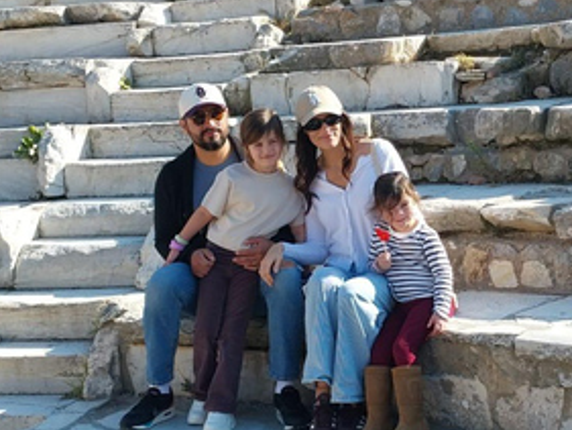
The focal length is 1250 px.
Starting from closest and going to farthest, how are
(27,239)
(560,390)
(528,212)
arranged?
(560,390) < (528,212) < (27,239)

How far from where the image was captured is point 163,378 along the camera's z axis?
5.42 metres

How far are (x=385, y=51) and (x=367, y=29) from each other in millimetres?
762

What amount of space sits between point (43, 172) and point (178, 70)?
4.10 feet

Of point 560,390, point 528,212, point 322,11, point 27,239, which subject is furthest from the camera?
point 322,11

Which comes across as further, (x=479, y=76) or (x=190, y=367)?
(x=479, y=76)

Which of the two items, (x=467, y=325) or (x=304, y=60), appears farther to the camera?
(x=304, y=60)

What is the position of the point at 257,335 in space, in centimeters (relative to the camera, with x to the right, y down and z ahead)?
(-13, 53, 554)

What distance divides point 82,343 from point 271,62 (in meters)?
2.43

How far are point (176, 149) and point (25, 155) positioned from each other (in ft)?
2.93

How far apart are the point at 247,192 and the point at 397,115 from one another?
5.04 ft

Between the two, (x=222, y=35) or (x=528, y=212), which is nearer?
(x=528, y=212)

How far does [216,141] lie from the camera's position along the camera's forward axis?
18.4 ft

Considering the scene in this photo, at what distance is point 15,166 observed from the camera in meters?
7.67

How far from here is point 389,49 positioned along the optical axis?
23.8 ft

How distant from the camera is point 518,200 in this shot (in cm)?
565

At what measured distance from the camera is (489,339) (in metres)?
4.62

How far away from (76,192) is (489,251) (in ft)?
9.53

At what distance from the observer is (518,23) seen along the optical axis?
24.3 feet

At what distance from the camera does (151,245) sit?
6.45m

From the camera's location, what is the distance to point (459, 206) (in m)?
5.62

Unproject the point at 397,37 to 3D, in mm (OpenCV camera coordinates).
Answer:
(676, -1056, 7582)

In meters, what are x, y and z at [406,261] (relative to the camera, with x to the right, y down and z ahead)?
(0.47, 0.18, 4.92)
